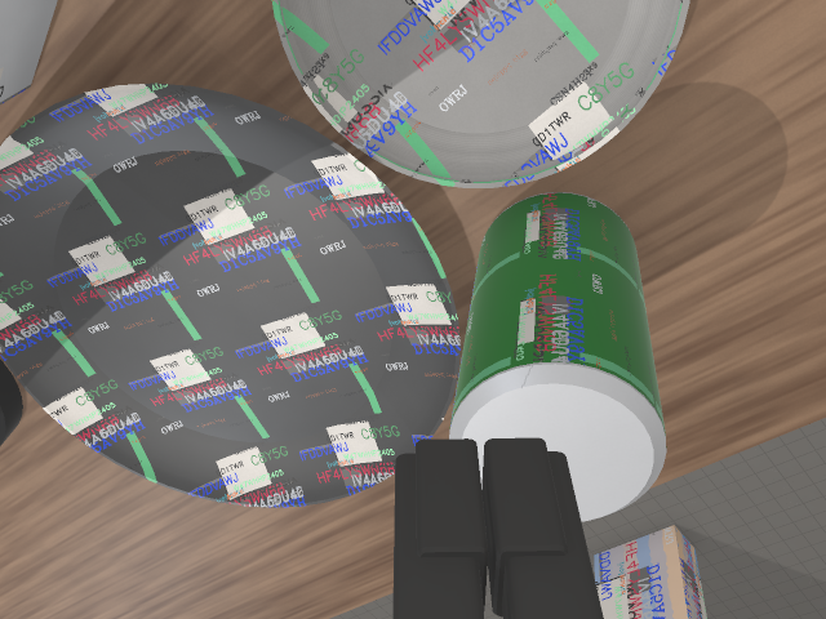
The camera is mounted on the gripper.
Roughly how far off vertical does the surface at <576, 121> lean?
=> 65°
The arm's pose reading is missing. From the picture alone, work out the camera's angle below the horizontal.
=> 55°
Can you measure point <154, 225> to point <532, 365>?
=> 0.206 meters
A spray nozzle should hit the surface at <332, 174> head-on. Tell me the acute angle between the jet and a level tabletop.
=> 66°
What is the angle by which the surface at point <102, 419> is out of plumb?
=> 66°
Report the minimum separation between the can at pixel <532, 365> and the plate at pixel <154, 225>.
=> 0.011 meters
